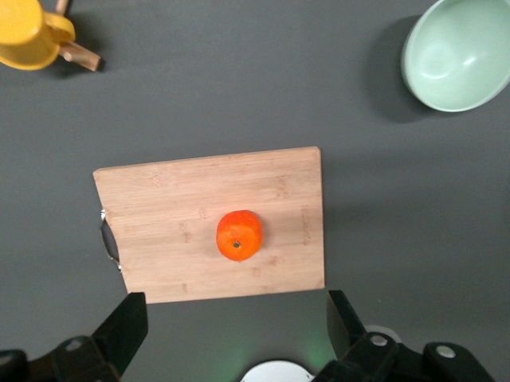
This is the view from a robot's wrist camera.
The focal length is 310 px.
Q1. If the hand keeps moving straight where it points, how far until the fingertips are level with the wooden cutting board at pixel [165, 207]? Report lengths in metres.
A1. 0.307 m along the approach axis.

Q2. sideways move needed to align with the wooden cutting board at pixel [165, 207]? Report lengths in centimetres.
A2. Roughly 13.0 cm left.

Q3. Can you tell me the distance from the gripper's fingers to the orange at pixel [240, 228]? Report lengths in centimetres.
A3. About 26.0 cm.

